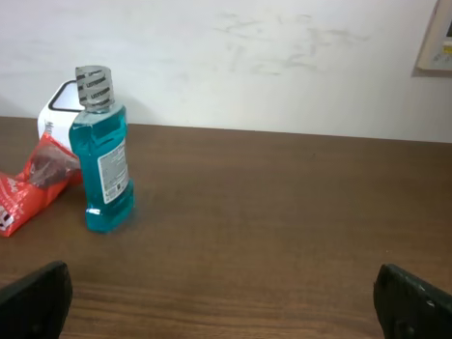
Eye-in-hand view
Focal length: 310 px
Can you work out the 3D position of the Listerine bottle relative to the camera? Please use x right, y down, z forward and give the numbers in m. [-0.117, -0.032, 0.298]
